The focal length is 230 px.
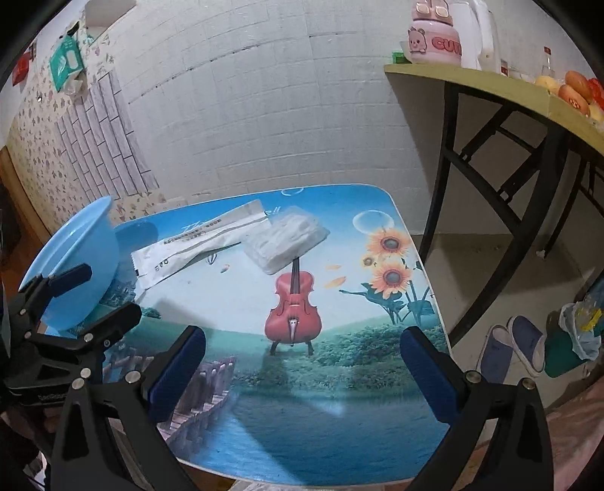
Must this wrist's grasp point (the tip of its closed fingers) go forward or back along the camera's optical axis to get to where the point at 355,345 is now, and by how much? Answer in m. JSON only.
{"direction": "forward", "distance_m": 0.033}

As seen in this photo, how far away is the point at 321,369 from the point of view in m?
0.152

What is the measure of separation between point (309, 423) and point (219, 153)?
814 millimetres

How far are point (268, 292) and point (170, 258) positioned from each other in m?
0.134

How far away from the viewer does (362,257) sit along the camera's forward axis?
22.6cm

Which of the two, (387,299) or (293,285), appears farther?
(293,285)

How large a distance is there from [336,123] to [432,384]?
2.374 ft

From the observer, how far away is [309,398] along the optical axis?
137 mm

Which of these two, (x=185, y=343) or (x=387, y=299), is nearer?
(x=185, y=343)

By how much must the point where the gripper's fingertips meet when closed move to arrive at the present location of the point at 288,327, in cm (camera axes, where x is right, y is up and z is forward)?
(-1.3, -1.9, 5.2)

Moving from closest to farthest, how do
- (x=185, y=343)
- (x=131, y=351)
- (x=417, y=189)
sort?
1. (x=185, y=343)
2. (x=131, y=351)
3. (x=417, y=189)

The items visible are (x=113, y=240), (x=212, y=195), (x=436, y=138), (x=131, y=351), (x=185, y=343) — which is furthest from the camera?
(x=212, y=195)

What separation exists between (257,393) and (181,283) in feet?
0.507

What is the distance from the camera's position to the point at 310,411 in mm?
130

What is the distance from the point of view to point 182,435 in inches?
4.61

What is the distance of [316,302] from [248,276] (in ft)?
0.253

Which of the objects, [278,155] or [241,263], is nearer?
[241,263]

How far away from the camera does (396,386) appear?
0.133 meters

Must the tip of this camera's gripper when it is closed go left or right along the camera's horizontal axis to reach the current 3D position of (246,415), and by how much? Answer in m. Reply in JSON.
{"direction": "left", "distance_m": 0.041}

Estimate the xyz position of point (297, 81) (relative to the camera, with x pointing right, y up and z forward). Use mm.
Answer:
(-17, 519, 526)

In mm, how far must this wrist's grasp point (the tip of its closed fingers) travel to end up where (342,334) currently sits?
55

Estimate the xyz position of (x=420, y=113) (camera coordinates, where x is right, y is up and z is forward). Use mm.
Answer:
(367, 455, 549)

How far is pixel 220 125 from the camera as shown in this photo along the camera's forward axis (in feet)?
2.084

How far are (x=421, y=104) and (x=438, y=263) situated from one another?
65.9cm

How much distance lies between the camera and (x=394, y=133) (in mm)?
618

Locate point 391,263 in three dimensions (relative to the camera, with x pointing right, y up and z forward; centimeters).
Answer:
(8.6, -0.4, 21.5)

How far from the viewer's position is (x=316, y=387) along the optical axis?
0.467 feet
